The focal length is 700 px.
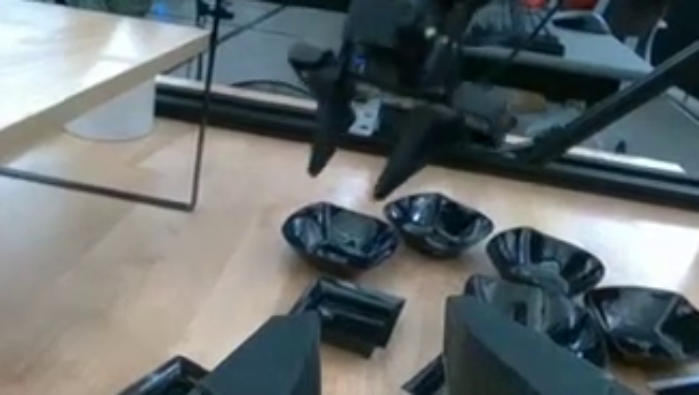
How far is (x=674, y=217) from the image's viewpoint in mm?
721

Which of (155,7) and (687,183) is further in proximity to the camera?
(687,183)

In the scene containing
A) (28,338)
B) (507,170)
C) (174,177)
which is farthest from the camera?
(507,170)

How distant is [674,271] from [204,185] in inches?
16.22

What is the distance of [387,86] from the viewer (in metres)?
0.492

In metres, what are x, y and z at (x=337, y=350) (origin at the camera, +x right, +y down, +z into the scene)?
(-0.008, 0.092, 0.418)

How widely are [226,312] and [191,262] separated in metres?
0.068

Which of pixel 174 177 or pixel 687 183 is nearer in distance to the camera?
pixel 174 177

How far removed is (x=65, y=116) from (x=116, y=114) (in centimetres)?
38.3

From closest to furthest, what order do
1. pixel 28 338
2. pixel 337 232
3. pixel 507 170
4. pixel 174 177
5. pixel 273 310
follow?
pixel 28 338 → pixel 273 310 → pixel 337 232 → pixel 174 177 → pixel 507 170

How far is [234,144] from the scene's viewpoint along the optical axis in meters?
0.733

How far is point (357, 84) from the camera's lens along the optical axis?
510 mm

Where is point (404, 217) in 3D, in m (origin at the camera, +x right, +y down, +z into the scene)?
(0.043, 0.017, 0.566)

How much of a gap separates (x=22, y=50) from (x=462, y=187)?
44.9cm

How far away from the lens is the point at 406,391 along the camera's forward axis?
0.389 metres

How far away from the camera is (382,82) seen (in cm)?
49.3

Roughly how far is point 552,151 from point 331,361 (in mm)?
436

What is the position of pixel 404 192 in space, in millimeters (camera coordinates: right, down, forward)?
(51, -5, 674)

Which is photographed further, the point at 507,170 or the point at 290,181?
the point at 507,170

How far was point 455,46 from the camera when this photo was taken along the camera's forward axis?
0.490 m

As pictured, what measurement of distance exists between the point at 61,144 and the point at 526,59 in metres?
0.724

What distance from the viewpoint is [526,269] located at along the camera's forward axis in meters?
0.498

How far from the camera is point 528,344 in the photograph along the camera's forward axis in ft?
0.286
